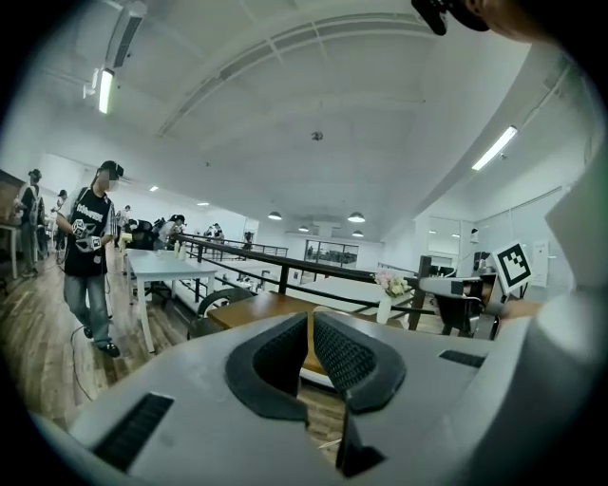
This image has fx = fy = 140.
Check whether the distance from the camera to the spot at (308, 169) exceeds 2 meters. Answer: yes
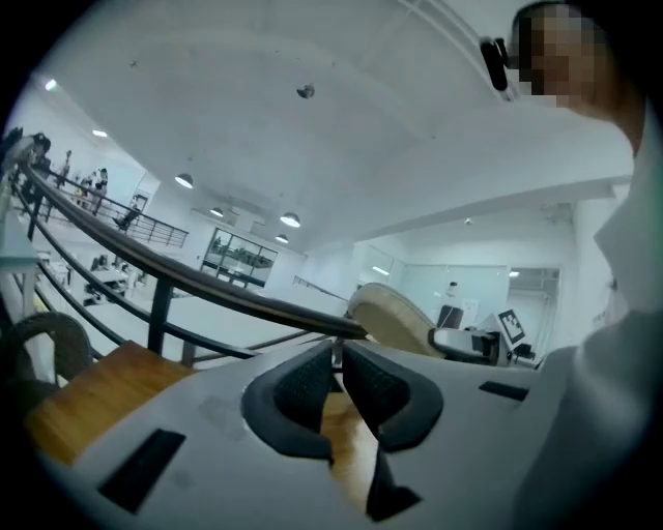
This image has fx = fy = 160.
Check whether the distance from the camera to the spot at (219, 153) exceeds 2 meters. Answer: yes
